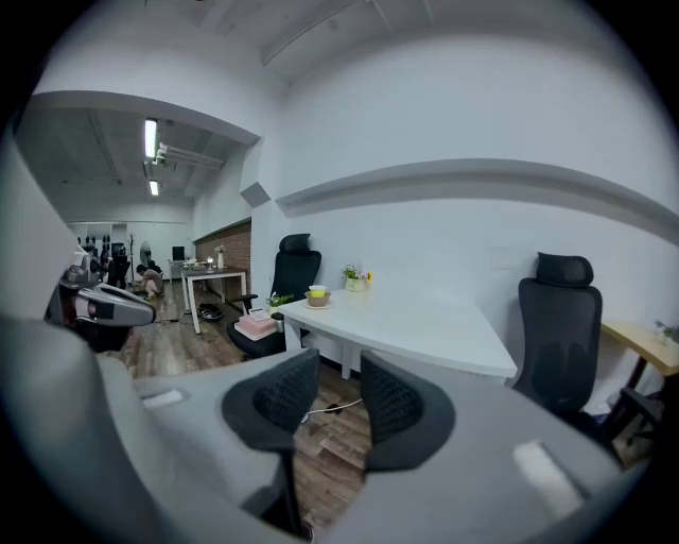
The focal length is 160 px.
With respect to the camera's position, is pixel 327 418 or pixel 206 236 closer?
pixel 327 418

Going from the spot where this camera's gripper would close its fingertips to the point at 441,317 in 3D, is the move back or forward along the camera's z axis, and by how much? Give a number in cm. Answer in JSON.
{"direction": "forward", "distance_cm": 45.6}

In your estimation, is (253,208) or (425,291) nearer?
(425,291)

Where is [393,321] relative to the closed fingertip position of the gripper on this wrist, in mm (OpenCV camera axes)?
(189, 124, 437)

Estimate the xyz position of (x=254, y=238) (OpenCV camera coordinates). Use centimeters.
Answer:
(-91.7, -34.6, 153.3)

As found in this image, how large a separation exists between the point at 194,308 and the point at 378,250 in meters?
2.12

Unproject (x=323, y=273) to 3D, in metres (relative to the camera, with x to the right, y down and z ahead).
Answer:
(-0.152, 0.016, 1.277)

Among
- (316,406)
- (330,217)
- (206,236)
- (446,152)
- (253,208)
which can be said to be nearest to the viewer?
(446,152)

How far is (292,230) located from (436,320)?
53.61 inches

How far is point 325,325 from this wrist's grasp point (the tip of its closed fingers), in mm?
428

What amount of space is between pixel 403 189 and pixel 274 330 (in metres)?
1.26

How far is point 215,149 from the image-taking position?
2.19 m

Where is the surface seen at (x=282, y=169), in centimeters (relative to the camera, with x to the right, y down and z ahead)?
(-54.0, -93.2, 126.9)

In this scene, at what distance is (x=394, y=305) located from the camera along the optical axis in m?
0.73

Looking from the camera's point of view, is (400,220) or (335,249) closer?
(400,220)

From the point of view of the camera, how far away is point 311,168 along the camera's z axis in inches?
42.65

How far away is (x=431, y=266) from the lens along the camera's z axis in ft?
2.77

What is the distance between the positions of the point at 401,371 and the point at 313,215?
1.36 m

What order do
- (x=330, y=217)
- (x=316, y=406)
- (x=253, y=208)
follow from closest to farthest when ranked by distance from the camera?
1. (x=316, y=406)
2. (x=330, y=217)
3. (x=253, y=208)

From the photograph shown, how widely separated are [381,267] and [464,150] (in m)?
0.81

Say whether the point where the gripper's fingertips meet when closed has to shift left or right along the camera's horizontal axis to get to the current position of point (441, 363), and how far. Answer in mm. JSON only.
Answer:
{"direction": "right", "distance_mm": 243}

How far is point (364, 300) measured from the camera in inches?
32.04

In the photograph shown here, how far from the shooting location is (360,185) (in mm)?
1045

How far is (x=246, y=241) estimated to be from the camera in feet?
6.78

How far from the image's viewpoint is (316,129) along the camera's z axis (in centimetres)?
103.9

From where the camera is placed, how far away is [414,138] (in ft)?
2.25

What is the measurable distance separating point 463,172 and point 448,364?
3.153 feet
